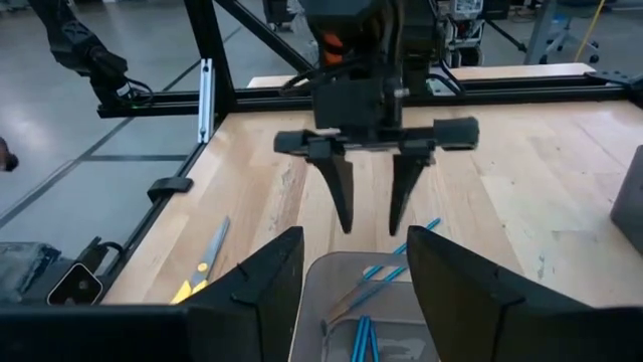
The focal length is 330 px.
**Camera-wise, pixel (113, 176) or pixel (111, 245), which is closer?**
Pixel (111, 245).

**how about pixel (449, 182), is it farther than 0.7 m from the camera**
no

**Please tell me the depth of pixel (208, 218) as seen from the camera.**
Looks like 0.408 m.

